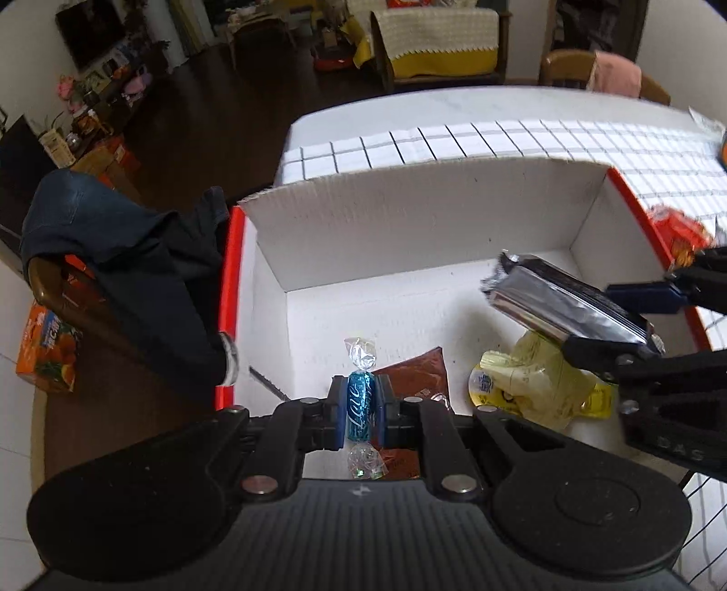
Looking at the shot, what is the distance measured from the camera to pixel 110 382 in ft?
3.501

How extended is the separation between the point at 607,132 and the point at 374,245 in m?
0.455

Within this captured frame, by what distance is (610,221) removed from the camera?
206 mm

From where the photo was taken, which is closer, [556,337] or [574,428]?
[556,337]

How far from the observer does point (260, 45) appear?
2.674 metres

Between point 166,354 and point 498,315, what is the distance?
0.589 meters

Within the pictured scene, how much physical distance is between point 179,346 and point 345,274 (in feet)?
1.504

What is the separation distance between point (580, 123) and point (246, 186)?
1.426 meters

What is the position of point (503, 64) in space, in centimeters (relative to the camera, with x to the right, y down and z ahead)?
(85.3, -142.5, 152.8)

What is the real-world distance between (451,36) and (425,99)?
1510mm

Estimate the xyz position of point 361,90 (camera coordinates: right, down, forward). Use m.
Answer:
(0.012, -1.314, 1.810)

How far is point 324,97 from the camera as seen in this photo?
182.5cm

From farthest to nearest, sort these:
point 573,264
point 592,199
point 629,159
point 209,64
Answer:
point 209,64 → point 629,159 → point 573,264 → point 592,199

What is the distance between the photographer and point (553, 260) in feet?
0.905

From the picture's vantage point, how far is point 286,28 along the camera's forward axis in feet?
7.387

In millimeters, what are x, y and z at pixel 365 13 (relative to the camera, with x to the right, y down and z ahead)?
(38, -1858, 1589)

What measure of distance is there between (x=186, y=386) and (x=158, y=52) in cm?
400.0

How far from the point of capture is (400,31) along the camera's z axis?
1.340m

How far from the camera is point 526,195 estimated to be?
22.3cm

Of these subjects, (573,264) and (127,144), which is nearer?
(573,264)

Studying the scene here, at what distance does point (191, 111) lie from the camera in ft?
6.779

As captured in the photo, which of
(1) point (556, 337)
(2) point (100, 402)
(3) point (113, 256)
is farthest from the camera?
(2) point (100, 402)
